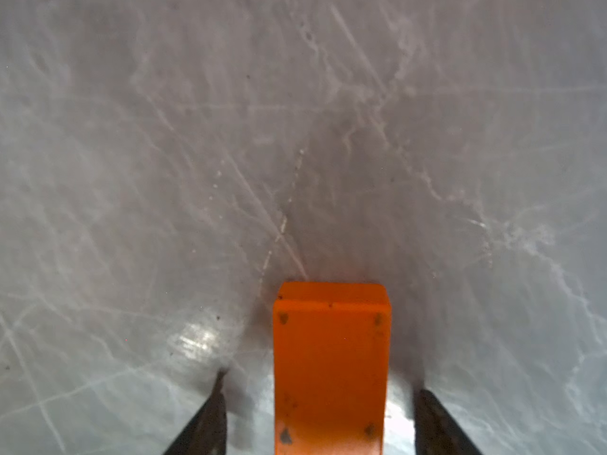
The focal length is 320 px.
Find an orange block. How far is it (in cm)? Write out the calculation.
Location: (331, 320)
Opposite edges: (275, 400), (385, 400)
Size in pixels = 385 − 275 = 110 px
Actual size ≈ 2.8 cm
Depth = focal length × actual size ÷ size in pixels = 320 × 2.8 ÷ 110 = 8.1 cm
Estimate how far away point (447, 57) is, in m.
0.076
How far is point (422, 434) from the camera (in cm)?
8.9
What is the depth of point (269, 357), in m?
0.095
